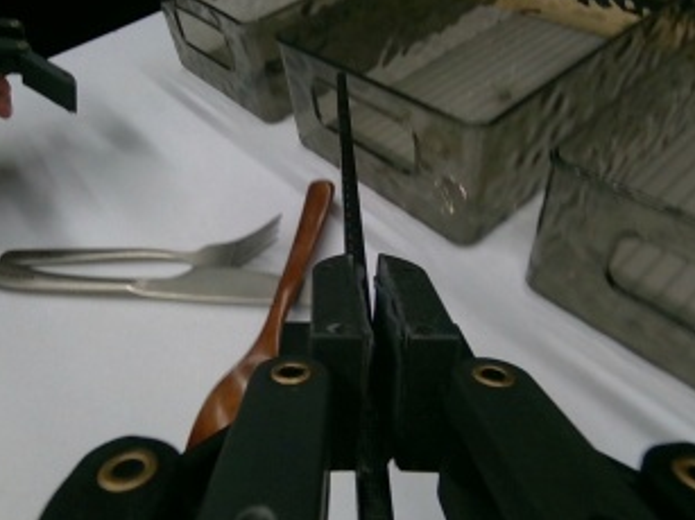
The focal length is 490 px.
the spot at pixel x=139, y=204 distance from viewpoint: 320 millimeters
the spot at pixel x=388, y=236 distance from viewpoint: 275 millimeters
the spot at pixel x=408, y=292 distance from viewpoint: 88 millimeters
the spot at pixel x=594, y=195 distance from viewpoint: 185 millimeters
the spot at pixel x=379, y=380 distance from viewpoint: 85 millimeters
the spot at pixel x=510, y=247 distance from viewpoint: 259 millimeters
